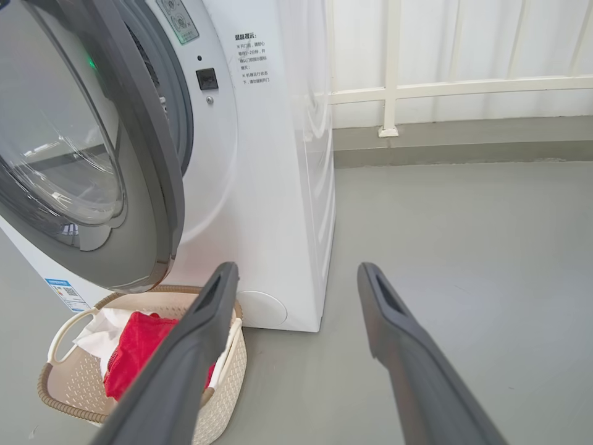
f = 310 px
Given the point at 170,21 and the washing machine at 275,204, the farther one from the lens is the washing machine at 275,204.
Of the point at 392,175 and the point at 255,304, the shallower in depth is the point at 255,304.
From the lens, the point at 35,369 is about 59.0 centimeters away.
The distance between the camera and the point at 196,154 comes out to 41.4 centimeters.
